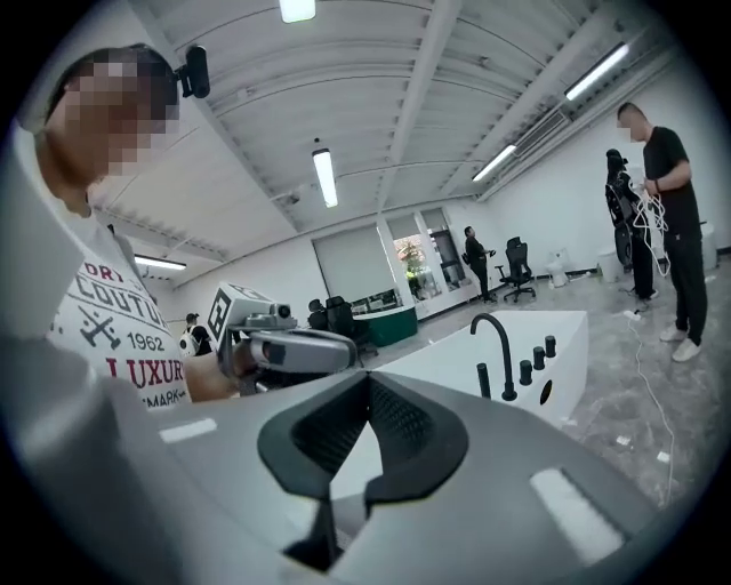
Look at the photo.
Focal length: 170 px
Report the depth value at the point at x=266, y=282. 3.48 m
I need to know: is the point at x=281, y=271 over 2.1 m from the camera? Yes
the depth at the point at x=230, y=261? 3.26 m
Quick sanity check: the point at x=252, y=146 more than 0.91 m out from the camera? Yes
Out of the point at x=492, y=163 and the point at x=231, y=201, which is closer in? The point at x=231, y=201
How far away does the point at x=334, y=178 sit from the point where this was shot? 1.98 m
